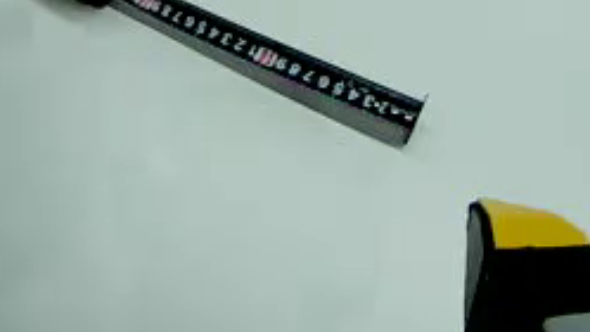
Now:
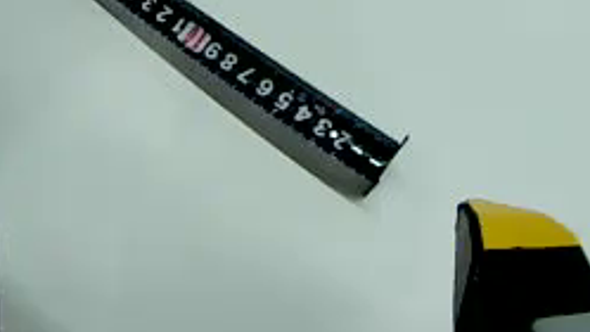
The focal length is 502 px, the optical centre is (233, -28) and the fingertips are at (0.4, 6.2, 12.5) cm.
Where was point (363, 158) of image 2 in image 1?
[400, 116]
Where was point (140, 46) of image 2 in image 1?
[226, 70]
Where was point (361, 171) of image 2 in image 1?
[401, 124]
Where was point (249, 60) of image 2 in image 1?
[309, 65]
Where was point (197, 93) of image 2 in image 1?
[275, 96]
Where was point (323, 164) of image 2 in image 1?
[373, 125]
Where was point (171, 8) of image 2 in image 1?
[244, 39]
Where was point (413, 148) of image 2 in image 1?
[434, 104]
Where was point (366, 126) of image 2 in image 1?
[398, 95]
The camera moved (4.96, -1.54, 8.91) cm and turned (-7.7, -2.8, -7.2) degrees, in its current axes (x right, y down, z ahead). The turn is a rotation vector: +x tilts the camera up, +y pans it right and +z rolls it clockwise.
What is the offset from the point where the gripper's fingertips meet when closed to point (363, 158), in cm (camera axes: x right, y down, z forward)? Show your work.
Match in image 1: (400, 116)
Lens distortion: large, but it mostly cancels out here
With the camera's turn undone = (400, 116) rotated by (7.7, 2.8, 7.2) degrees = (407, 68)
Disparity in y = 68 − 158 = -90 px
Pixels from centre = 68 − (-28) = 96 px
Depth = (focal length × move down − pixels from centre × move ahead) / disparity = (502 × (-1.54) − 96 × 8.91) / (-90) = (-773.08 − 855.36) / (-90) = -1628.44 / (-90) = 18.1 cm
Right of the camera ≈ 5.1 cm
Down from the camera ≈ 7.2 cm
From the fingertips = (right, down, depth) − fingertips = (5.1, 7.2, 18.1) − (0.4, 6.2, 12.5) = (4.7, 1.0, 5.6) cm
Between the fingers? no
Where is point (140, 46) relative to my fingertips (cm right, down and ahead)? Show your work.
Match in image 1: (226, 70)
Lens distortion: small
With the camera's turn undone = (226, 70) rotated by (7.7, 2.8, 7.2) degrees = (243, 1)
Disparity in x = 243 − 140 = 103 px
Pixels from centre = 243 − 233 = 10 px
Depth = (focal length × move right − pixels from centre × move ahead) / disparity = (502 × 4.96 − 10 × 8.91) / 103 = (2489.92 − 89.1) / 103 = 2400.82 / 103 = 23.3 cm
Right of the camera = (x − centre x) × depth / focal length = (140 − 233) × 23.3 / 502 = -4.3 cm
Down from the camera = (y − centre y) × depth / focal length = (46 − (-28)) × 23.3 / 502 = 3.4 cm
From the fingertips = (right, down, depth) − fingertips = (-4.3, 3.4, 23.3) − (0.4, 6.2, 12.5) = (-4.7, -2.8, 10.8) cm
Between the fingers? no
